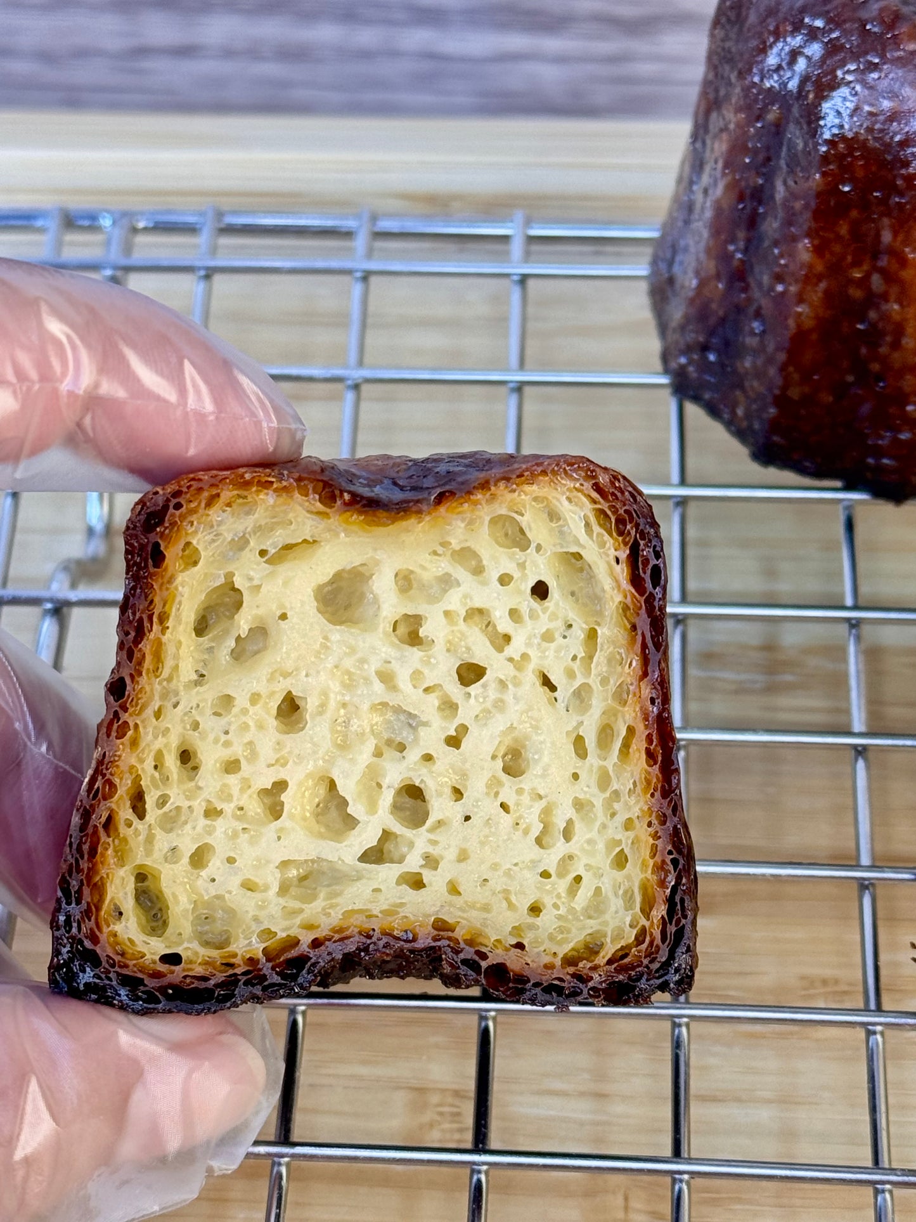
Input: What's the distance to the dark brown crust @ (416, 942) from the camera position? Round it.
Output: 14 cm
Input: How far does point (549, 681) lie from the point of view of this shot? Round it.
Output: 15 cm
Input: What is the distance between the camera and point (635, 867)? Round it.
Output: 14 cm
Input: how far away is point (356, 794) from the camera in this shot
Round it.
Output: 14 cm
